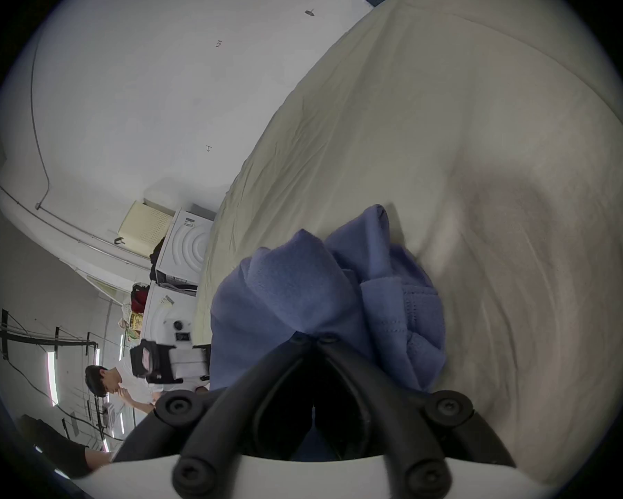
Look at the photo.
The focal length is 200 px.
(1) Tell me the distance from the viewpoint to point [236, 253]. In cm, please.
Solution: Maybe 39.0 cm.
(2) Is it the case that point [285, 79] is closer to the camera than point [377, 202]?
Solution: nope
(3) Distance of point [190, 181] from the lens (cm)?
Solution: 127.5 cm or so.
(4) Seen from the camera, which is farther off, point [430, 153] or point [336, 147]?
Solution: Point [336, 147] is more distant.
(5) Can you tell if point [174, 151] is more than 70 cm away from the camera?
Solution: yep
